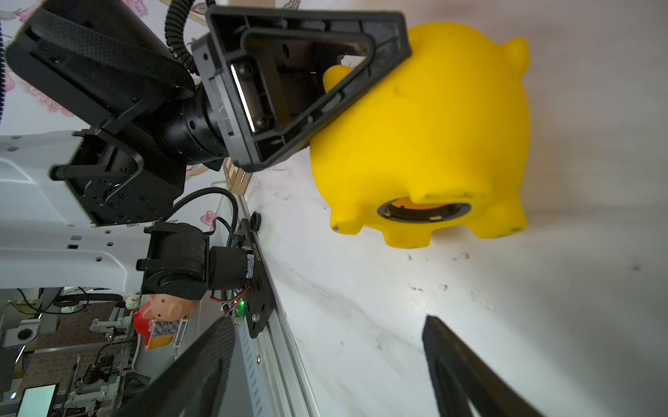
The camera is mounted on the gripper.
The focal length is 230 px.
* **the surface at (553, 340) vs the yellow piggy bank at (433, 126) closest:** The yellow piggy bank at (433, 126)
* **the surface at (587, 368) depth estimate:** 103 millimetres
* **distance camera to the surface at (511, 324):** 125 millimetres
